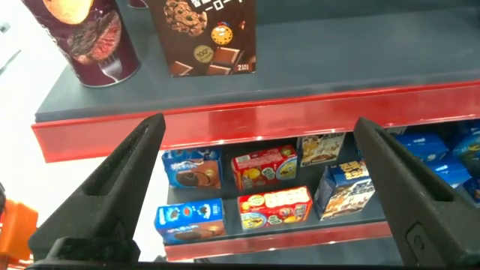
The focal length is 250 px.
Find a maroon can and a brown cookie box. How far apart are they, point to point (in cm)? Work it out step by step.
Maroon can: pixel (82, 23), depth ≈ 20.4 cm
Brown cookie box: pixel (202, 53), depth ≈ 23.1 cm
Gap across the image ≈ 9.9 cm
Depth gap = 23.1 - 20.4 = 2.7 cm
Straight-line distance = sqrt(gap across the image^2 + depth gap^2) = sqrt(9.9^2 + 2.7^2) = 10.3 cm
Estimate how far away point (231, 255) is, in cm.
54.9
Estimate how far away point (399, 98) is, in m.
0.240
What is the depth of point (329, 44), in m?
0.288
